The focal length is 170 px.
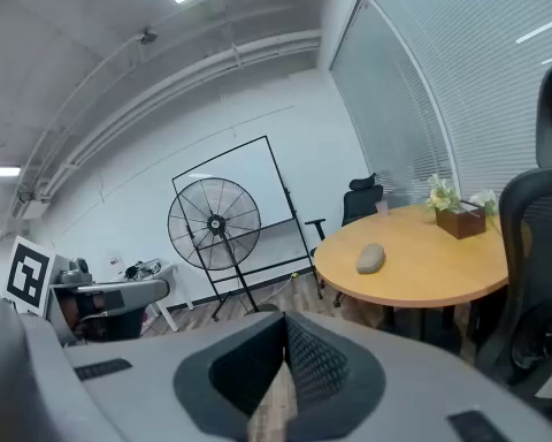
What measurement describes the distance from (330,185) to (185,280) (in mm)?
2332

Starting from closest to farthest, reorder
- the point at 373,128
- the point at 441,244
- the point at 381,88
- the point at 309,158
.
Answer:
1. the point at 441,244
2. the point at 381,88
3. the point at 373,128
4. the point at 309,158

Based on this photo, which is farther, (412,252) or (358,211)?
(358,211)

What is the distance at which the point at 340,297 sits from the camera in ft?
4.763

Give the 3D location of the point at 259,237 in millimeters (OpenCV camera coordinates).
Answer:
(-207, 207, 2134)

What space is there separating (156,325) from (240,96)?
3364mm

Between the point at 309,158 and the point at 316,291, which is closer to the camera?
the point at 316,291

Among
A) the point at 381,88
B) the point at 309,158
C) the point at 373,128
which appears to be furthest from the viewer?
the point at 309,158

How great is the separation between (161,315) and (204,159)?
7.996 ft

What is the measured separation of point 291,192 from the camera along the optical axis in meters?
2.040

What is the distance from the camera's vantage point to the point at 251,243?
4.745 ft

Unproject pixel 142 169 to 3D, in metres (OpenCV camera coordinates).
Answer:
(-1.954, -0.752, 2.146)

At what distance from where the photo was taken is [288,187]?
2.037 m

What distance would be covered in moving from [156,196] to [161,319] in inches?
71.69

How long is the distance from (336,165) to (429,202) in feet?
4.748

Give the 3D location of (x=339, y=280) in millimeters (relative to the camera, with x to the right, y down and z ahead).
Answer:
(214, 200, 543)

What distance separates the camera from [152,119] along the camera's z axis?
2.060m

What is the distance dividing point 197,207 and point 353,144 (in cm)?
183.8

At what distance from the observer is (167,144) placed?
209.4cm

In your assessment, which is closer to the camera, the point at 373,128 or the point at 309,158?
the point at 373,128

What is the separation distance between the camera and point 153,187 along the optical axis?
2.160 m

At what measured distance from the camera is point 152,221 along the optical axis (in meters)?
2.206

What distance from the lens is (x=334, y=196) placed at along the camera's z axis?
1985 mm
